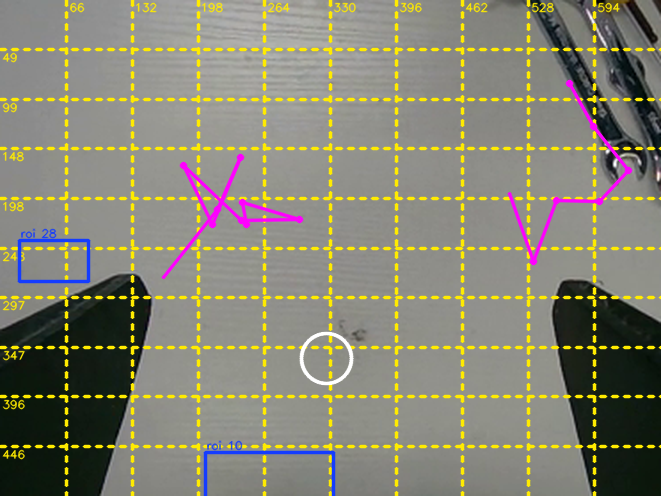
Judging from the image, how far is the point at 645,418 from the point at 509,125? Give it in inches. 11.7
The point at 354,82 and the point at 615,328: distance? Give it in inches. 11.4
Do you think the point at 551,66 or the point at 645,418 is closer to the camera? point at 645,418
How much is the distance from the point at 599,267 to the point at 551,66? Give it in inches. 4.5
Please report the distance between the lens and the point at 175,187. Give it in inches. 15.1
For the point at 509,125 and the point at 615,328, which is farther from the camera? point at 509,125
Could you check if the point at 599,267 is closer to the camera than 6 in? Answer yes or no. No
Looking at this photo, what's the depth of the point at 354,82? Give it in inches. 14.9
